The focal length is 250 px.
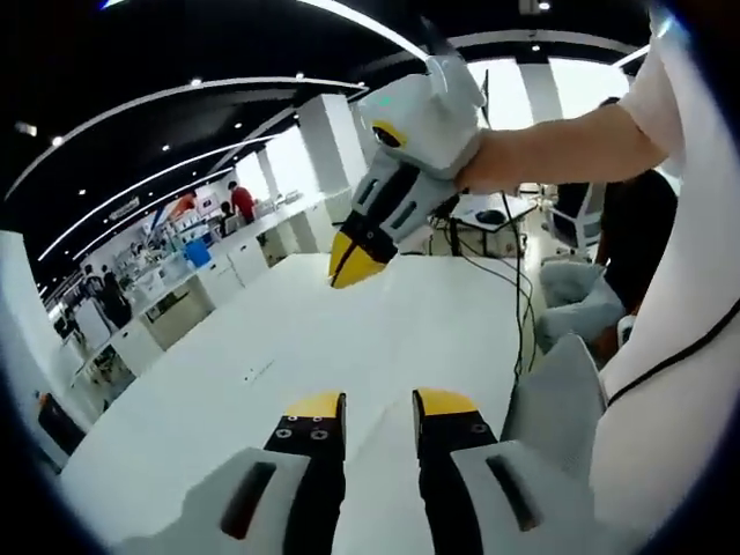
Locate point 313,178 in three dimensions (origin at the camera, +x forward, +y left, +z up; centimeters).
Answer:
(501.3, 139.2, 219.7)

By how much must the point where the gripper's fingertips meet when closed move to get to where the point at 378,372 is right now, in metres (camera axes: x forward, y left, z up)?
(0.374, -0.007, -0.154)

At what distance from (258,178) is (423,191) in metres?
6.885

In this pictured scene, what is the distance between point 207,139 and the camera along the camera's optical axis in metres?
3.642

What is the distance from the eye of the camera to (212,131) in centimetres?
338.8

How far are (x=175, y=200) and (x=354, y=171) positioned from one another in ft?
17.289

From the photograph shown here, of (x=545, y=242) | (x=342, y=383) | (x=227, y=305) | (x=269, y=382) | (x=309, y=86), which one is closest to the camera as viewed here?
(x=342, y=383)

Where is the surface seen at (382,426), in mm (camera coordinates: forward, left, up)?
(383, -10, -267)

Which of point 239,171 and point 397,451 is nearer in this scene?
point 397,451

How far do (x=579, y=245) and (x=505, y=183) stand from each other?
5.902 feet

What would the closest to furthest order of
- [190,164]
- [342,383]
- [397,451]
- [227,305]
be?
[397,451] < [342,383] < [227,305] < [190,164]

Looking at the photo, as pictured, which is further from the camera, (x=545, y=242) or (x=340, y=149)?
(x=340, y=149)

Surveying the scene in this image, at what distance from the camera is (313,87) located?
319.8 centimetres

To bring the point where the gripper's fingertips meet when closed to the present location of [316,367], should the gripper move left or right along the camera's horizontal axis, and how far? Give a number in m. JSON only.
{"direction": "left", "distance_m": 0.144}

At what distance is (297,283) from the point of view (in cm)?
99.0

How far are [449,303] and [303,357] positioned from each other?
0.413 metres

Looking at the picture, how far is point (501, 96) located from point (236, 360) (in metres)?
4.561

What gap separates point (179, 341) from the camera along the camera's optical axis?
2.628 ft

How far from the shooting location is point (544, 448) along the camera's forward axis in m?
0.210

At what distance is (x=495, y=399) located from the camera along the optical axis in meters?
0.364

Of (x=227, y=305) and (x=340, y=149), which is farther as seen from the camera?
(x=340, y=149)

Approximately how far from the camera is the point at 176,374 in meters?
0.606

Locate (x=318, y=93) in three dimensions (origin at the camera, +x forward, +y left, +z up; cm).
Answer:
(350.1, 107.5, 341.7)

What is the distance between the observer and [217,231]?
402.6 centimetres

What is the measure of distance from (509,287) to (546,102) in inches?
163.31

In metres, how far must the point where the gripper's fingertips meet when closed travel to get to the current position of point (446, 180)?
0.141

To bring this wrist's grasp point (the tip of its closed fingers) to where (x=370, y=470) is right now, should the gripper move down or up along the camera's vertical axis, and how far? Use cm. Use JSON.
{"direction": "down", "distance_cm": 26.3}
